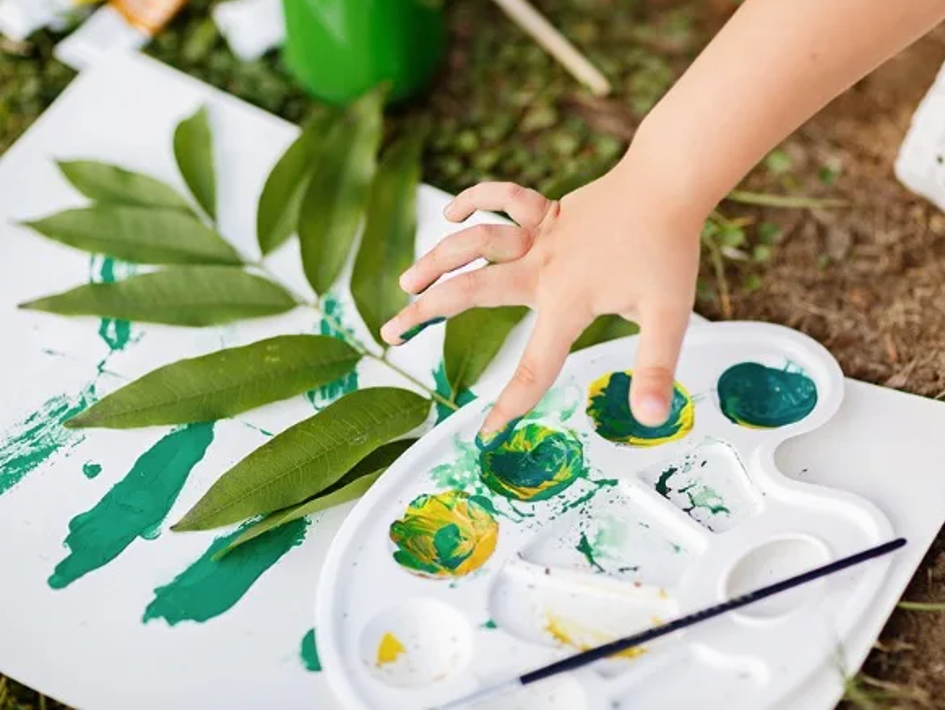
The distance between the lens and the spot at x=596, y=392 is 69 centimeters.
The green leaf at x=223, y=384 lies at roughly 69 centimeters from the camera.
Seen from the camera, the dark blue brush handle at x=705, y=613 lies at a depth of 63 centimeters.
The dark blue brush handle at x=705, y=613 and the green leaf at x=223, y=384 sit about 20 centimeters from each other.
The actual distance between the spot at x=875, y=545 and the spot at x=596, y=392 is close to 11 centimeters.
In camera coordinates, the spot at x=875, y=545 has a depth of 65 centimeters.
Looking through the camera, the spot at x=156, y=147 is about 79 centimeters away.
